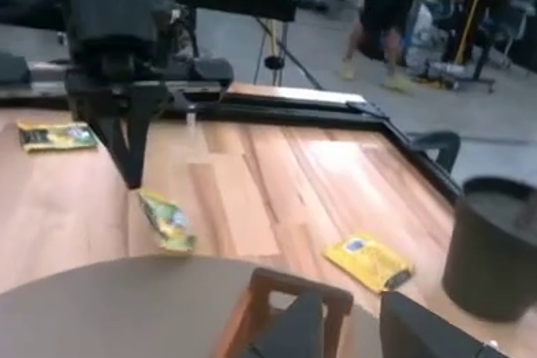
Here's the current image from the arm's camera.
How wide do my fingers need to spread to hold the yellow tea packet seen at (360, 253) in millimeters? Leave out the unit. 71
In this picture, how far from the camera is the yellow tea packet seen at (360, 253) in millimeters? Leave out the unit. 438
